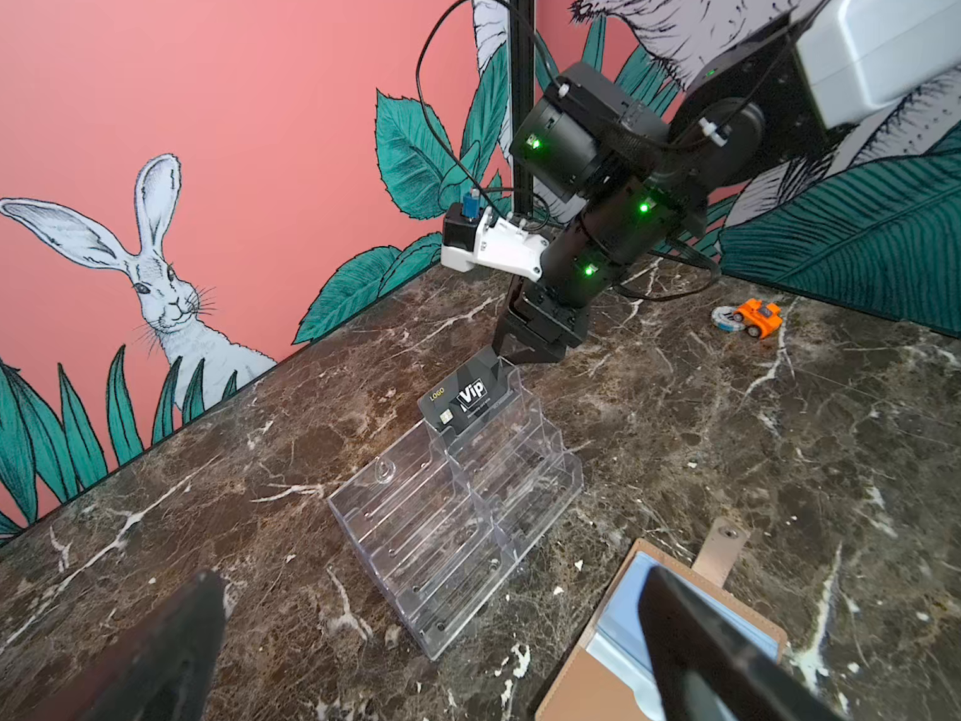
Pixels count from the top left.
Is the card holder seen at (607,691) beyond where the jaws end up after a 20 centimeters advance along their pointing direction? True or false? false
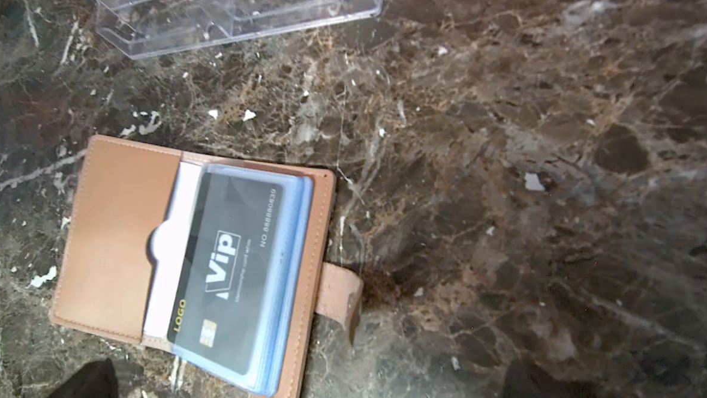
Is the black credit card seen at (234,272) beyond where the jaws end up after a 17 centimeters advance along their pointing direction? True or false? false
